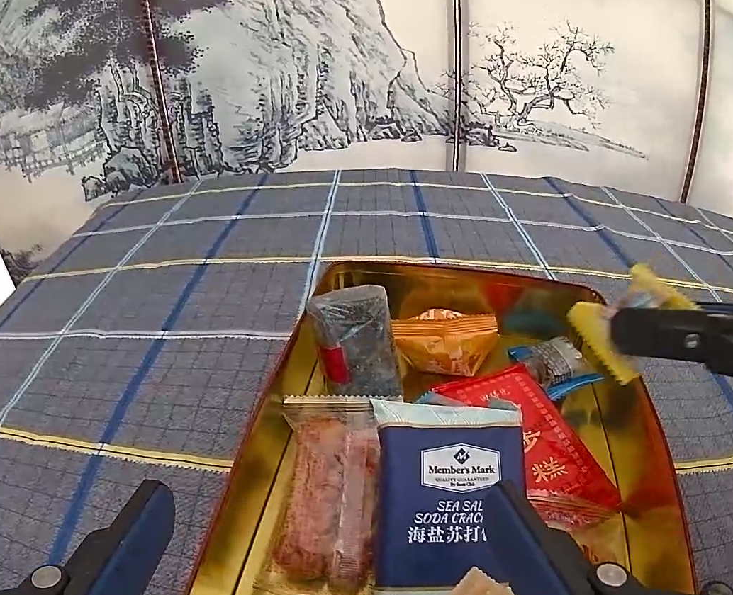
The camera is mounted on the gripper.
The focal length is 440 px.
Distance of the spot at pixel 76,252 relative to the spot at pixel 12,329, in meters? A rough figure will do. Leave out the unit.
0.16
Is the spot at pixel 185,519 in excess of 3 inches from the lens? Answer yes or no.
yes
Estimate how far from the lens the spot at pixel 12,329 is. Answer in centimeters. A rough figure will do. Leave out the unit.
31
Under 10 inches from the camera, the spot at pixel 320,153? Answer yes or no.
no
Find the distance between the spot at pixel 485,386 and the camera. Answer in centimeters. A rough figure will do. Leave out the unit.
23
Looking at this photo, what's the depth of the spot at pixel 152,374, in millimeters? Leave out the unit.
260
